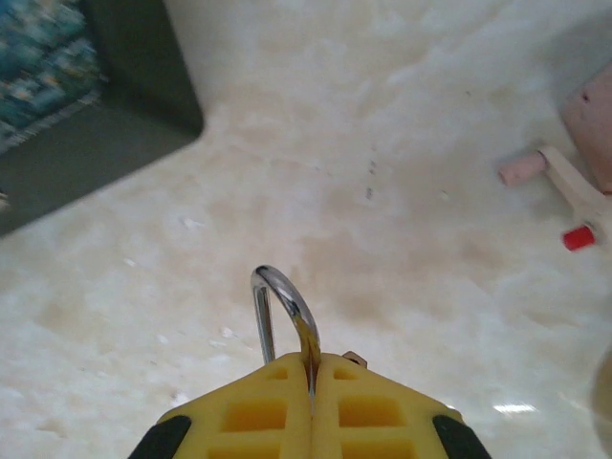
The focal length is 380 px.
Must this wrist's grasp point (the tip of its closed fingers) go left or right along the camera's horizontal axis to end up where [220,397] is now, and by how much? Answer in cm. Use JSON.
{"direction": "left", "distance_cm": 1.7}

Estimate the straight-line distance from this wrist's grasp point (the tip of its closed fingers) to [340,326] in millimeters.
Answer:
124

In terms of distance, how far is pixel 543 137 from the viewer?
18.8 centimetres

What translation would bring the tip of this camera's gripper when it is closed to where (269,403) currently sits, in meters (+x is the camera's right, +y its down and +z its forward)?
(-0.008, -0.003, -0.022)

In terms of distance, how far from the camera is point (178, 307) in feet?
0.793

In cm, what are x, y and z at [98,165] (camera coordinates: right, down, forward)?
(-12.1, -4.0, 21.9)

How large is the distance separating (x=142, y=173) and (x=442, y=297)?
202 millimetres

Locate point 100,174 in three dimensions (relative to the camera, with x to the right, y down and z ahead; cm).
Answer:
(-12.8, -3.7, 23.2)

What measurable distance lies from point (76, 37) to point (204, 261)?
0.132 metres

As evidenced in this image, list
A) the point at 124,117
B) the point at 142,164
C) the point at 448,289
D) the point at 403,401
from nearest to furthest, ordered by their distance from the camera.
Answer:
the point at 403,401, the point at 124,117, the point at 448,289, the point at 142,164

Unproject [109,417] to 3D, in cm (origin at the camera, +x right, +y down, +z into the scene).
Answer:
(-13.5, 12.6, 25.5)

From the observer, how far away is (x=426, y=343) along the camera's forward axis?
0.665 feet

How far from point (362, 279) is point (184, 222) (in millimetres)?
118

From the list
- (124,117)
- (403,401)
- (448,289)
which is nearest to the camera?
(403,401)

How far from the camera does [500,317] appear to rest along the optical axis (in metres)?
0.193

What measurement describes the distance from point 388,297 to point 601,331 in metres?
0.103

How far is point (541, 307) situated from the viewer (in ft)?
0.619

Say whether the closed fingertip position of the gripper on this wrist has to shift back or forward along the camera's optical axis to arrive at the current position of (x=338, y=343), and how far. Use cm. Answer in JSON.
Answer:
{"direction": "forward", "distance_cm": 12.1}

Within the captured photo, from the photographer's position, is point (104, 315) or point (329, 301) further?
point (104, 315)

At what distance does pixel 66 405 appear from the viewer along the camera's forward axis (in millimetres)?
264

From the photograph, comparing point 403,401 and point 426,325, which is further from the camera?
point 426,325

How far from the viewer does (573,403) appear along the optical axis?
0.185 meters

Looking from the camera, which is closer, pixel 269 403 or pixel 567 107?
pixel 269 403

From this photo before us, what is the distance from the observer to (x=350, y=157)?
0.700 feet

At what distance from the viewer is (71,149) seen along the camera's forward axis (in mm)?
188

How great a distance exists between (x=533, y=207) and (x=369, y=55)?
4.72 inches

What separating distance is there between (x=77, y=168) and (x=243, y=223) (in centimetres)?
9.8
